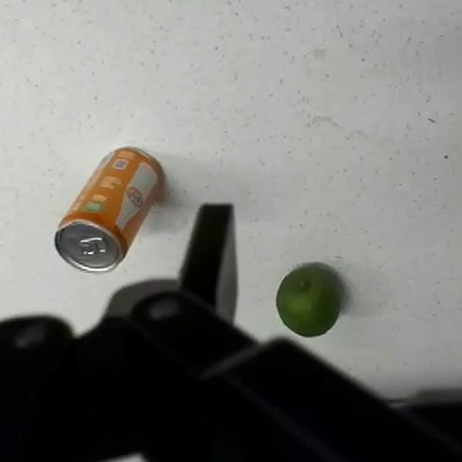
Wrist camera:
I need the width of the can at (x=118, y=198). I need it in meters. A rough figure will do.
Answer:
approx. 0.05 meters
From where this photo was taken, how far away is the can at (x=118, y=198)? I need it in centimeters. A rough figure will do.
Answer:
approx. 60 centimeters
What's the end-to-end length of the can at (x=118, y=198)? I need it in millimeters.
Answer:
approx. 113 millimeters
